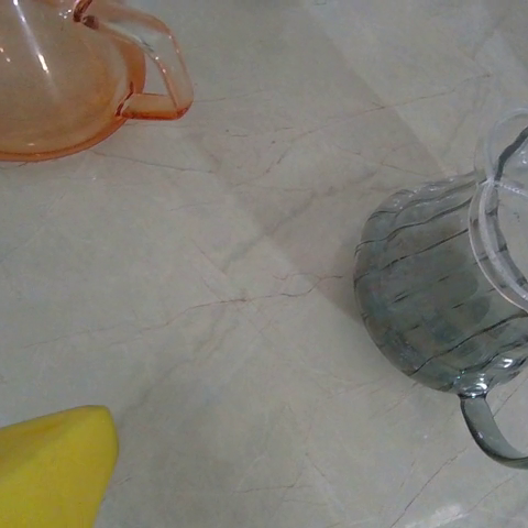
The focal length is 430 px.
After going 60 millimeters forward, am I still short of the orange dripper at [48, 77]? Reply YES or NO.
YES.
Is the orange dripper at [48, 77] on the left or right of the gripper as seen in the photo?
Left.
